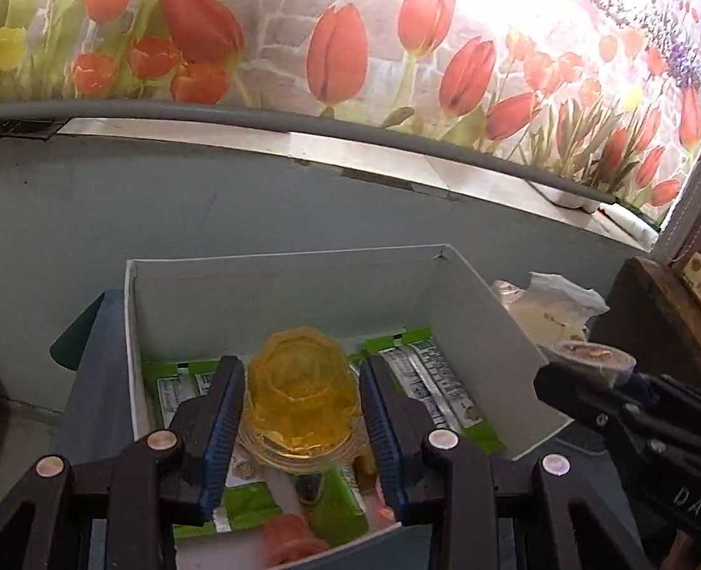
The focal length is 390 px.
> how far is the spot at (x=495, y=105) from the spot at (x=362, y=166) in real life
177 mm
> Next, the distance between the spot at (x=148, y=2) and the spot at (x=247, y=73).
119 mm
> Tell me: the spot at (x=201, y=298) or the spot at (x=362, y=166), which is nearer the camera?
the spot at (x=201, y=298)
> Looking at this photo, is the spot at (x=321, y=437) or the spot at (x=495, y=105) farther from where the picture was taken?
the spot at (x=495, y=105)
> the depth at the spot at (x=200, y=194)?
406 mm
